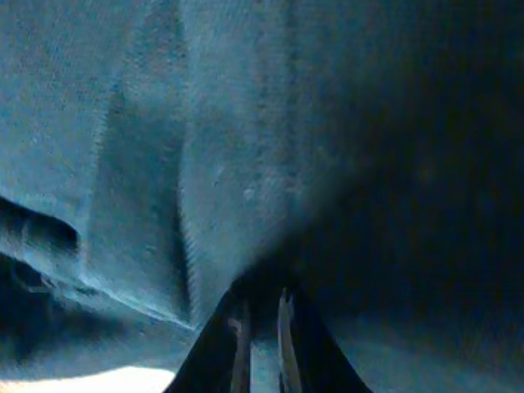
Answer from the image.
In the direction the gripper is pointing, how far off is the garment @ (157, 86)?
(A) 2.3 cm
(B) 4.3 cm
A

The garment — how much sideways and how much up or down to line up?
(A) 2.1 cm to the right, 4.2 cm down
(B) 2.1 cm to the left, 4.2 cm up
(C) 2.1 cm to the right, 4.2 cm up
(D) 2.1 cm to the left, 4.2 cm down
B

